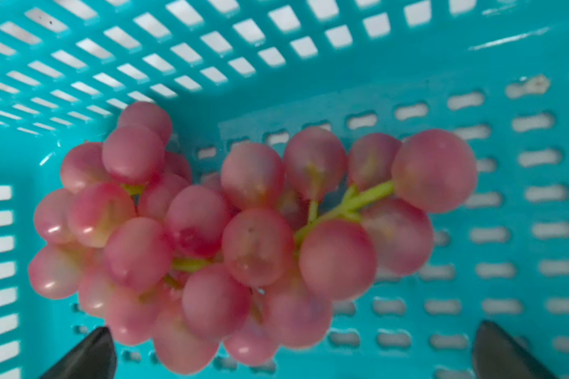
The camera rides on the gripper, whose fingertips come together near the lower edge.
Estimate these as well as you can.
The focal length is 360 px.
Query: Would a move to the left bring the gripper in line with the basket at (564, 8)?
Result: no
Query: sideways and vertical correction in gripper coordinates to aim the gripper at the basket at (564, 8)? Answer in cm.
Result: right 6.9 cm, up 7.7 cm
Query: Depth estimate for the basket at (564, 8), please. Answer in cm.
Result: 9.1 cm
